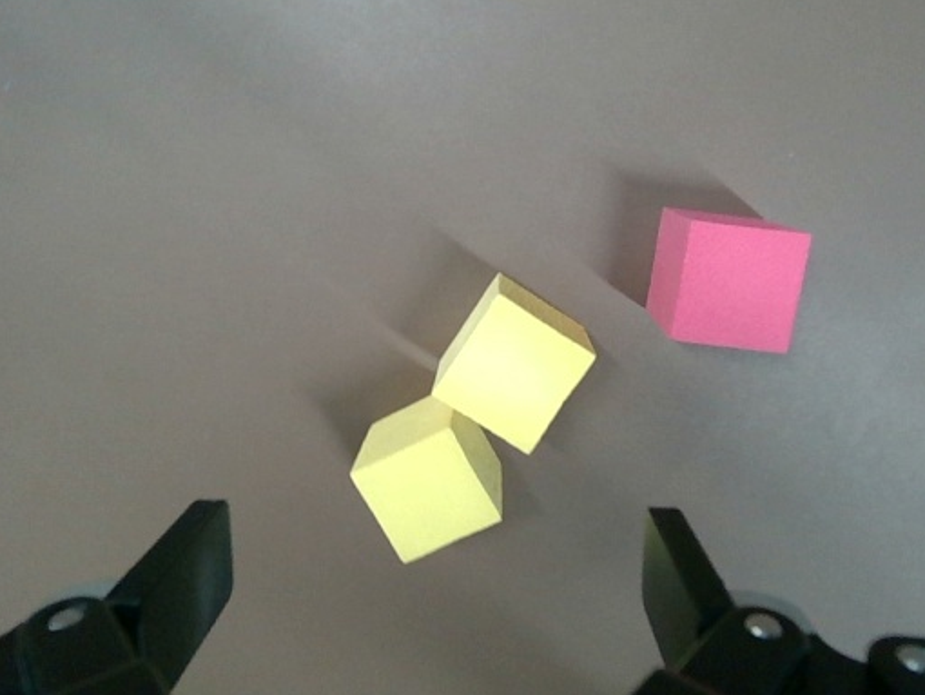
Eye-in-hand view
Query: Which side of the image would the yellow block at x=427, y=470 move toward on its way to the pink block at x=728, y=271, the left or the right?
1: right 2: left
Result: 1
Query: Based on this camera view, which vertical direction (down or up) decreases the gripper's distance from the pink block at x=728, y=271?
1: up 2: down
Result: 1
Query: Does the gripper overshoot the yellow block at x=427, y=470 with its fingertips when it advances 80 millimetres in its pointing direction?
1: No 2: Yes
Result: 1
